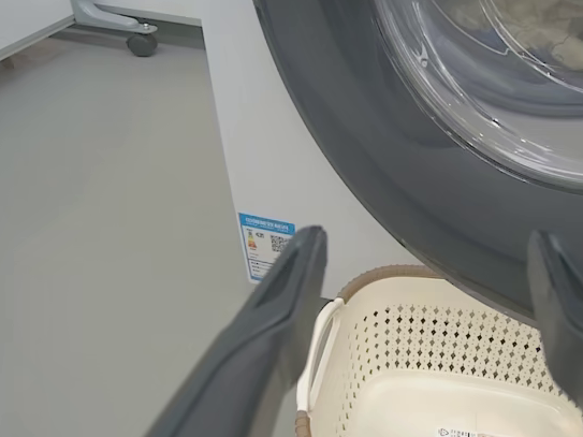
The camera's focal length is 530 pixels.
Relative to the spot at (524,73), how far back does the spot at (25,4) sit (cm)? Reply in plain English.
Just about 76.3 cm.
Distance of the spot at (574,129) from the lens (cm)? Reply in plain English.
The depth is 38.1 cm.
Compute the depth of the spot at (344,396) in camera coordinates. Measure in cm. Reply in plain English.
Maybe 52.2 cm.
